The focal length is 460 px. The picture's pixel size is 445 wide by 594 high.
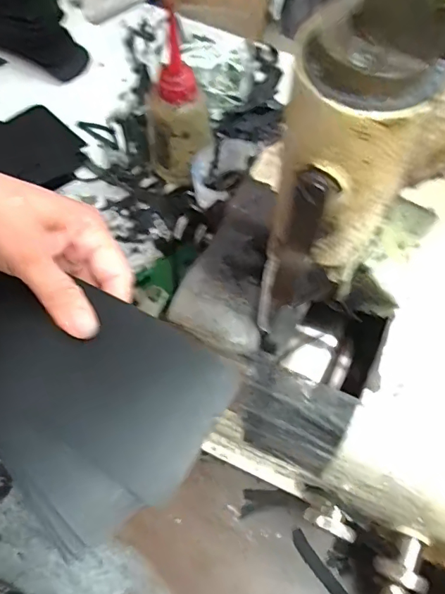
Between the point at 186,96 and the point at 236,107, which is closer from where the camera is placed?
the point at 186,96

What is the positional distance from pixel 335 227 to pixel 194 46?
487 mm

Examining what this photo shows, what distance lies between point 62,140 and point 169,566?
42.5 cm

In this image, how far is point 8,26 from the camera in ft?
1.865

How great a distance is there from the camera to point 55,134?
501 mm

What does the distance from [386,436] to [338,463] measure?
0.033m

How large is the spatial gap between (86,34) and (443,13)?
57.4 centimetres

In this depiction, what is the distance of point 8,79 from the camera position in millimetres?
594

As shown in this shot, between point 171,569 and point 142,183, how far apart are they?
37.0 cm

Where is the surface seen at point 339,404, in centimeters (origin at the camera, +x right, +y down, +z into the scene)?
(6.9, 6.3, 26.8)

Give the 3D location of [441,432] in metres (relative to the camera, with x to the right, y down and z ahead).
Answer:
(0.125, 0.077, 0.258)

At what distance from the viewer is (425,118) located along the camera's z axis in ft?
0.461

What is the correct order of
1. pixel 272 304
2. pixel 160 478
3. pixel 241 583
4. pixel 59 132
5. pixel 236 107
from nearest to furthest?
pixel 160 478 → pixel 272 304 → pixel 241 583 → pixel 59 132 → pixel 236 107

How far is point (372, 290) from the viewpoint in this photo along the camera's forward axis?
0.258 m

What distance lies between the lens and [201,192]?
17.84 inches

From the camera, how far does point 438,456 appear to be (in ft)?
0.840

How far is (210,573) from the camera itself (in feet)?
1.156

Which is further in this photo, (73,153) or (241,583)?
(73,153)

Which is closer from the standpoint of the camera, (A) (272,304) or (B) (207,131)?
(A) (272,304)

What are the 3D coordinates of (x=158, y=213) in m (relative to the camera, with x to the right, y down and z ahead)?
(-0.065, -0.084, 0.477)

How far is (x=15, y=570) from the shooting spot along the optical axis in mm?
357

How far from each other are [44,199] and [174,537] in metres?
0.272

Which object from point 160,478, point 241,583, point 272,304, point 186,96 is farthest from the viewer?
point 186,96
